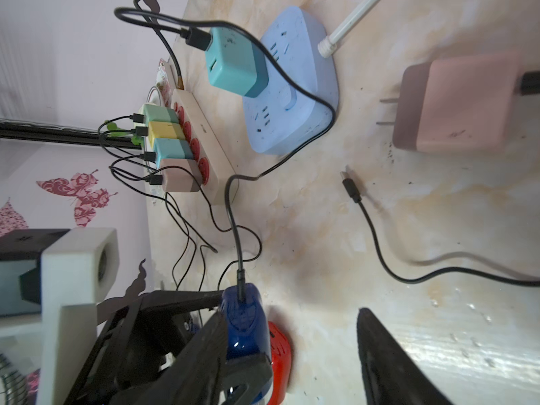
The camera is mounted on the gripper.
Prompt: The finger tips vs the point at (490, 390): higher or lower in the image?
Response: In the image, the finger tips appear higher than the point at (490, 390).

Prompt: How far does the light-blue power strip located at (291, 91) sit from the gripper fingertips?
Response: Around 15.3 centimeters to the light-blue power strip located at (291, 91).

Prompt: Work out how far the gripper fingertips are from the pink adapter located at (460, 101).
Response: roughly 12.0 centimeters

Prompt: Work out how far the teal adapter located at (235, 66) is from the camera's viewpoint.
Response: The teal adapter located at (235, 66) sits about 18.3 centimeters away.

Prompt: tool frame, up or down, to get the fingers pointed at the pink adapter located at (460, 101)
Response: In the end effector's frame, the vertical direction toward the pink adapter located at (460, 101) is up.

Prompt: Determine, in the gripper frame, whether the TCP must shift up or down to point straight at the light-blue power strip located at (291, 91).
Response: To aim directly at the light-blue power strip located at (291, 91), the end effector must shift, in its own frame, up.

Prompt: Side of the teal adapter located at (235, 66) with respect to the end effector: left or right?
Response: Going by the photo, left.

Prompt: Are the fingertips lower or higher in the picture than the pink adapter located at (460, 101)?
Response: The fingertips are lower in the picture.

